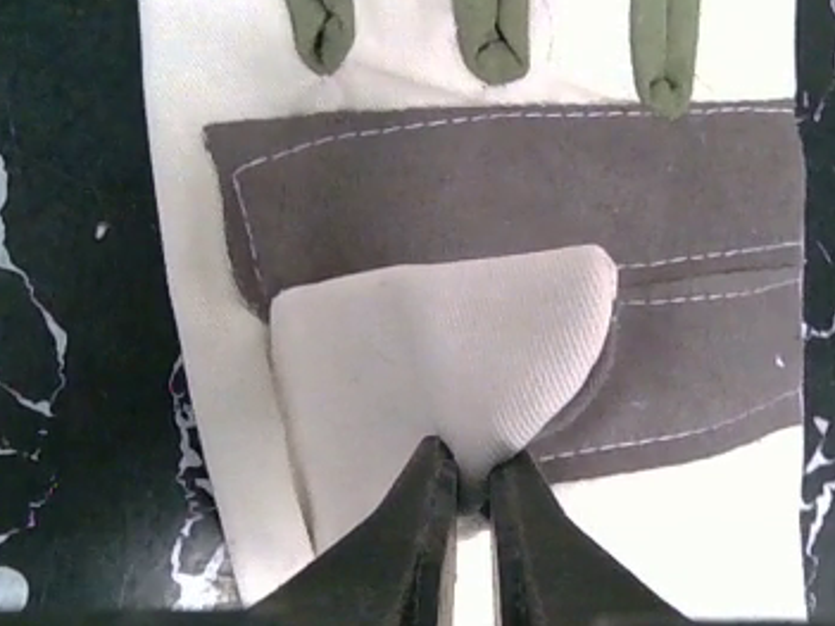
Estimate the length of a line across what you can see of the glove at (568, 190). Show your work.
True size ≈ 13.7 cm
Endpoints: (159, 192), (801, 190)
Apparent size = √((801 − 159)² + (192 − 190)²) = 642 px
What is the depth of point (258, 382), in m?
0.178
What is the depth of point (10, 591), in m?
0.169
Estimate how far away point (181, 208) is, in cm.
17.0
